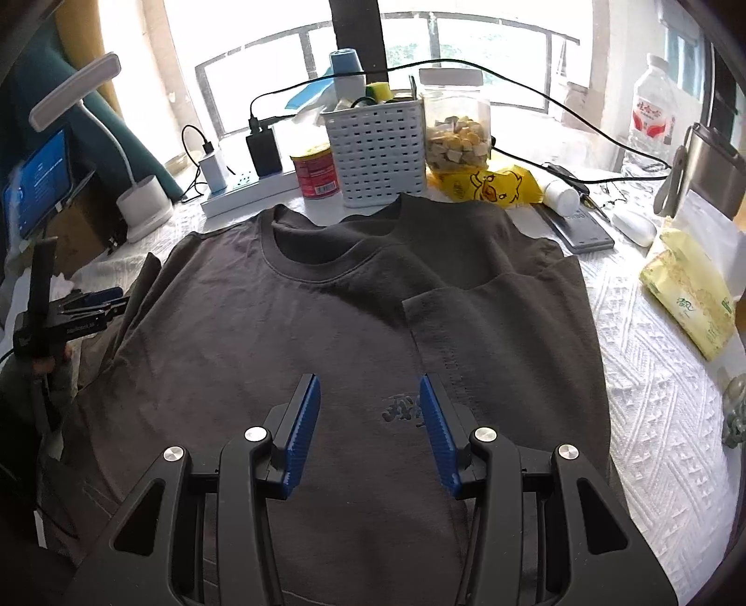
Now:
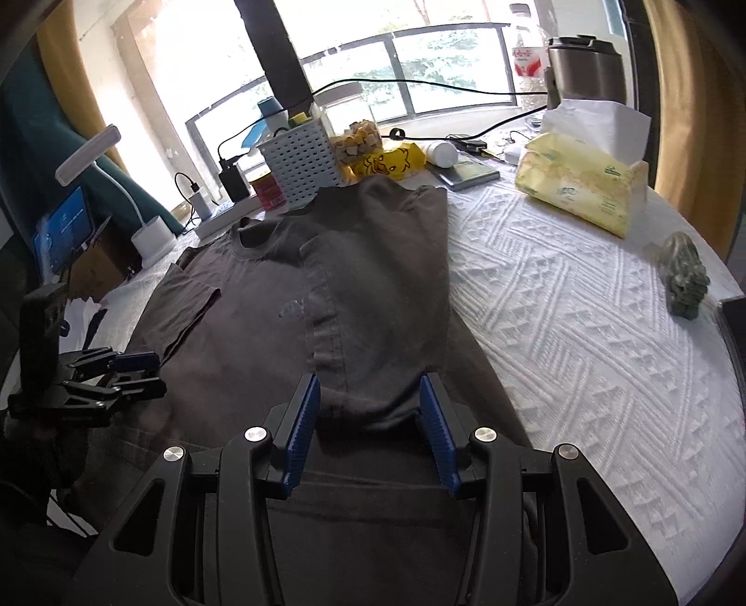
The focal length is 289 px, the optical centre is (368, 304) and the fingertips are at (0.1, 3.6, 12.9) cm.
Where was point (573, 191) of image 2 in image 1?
[690, 307]
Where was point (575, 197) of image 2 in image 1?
[690, 315]
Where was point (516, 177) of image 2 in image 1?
[644, 266]
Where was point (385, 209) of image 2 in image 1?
[514, 267]
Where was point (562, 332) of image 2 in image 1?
[667, 464]
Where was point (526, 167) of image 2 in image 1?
[659, 263]
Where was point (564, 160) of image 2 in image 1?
[687, 267]
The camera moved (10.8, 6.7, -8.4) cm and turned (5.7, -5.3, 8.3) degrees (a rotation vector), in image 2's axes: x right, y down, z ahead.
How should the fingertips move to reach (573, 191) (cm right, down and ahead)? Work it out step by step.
In image 1: (690, 307)
Lens distortion: too large to triangulate
Estimated depth ≈ 18.3 cm
Right of the camera ≈ 17.2 cm
Down from the camera ≈ -9.5 cm
Offset = (right, down, depth) − fingertips = (17.2, -9.5, 18.3) − (0.1, 3.6, 12.9) = (17.1, -13.1, 5.4) cm
Is that point where the fingertips would close? no
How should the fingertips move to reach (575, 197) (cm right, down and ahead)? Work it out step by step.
In image 1: (690, 315)
Lens distortion: too large to triangulate
Estimated depth ≈ 18.1 cm
Right of the camera ≈ 17.0 cm
Down from the camera ≈ -8.8 cm
Offset = (right, down, depth) − fingertips = (17.0, -8.8, 18.1) − (0.1, 3.6, 12.9) = (16.9, -12.4, 5.2) cm
Is that point where the fingertips would close? no
